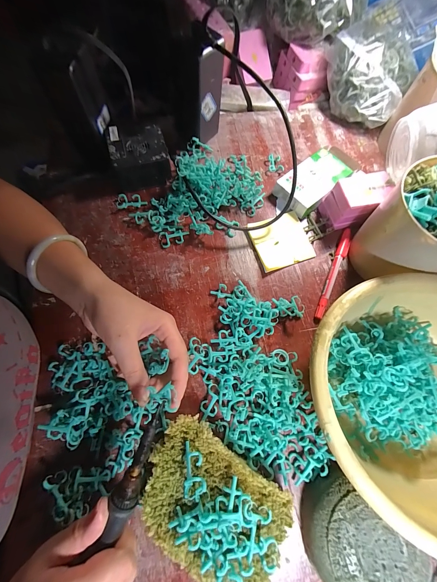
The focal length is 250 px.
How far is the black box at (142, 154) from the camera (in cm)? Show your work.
Opposite edges: (139, 127), (139, 189)
Real span across the view ≈ 9.1 cm
Span in pixels = 189 - 127 = 62 px
Distance = focal length × real span / span in pixels = 250 × 9.1 / 62 = 36.7 cm
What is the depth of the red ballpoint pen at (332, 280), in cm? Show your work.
Opposite edges: (349, 228), (318, 321)
Real span across the view ≈ 13.3 cm
Span in pixels = √((349 - 318)² + (321 - 228)²) = 98 px
Distance = focal length × real span / span in pixels = 250 × 13.3 / 98 = 33.9 cm
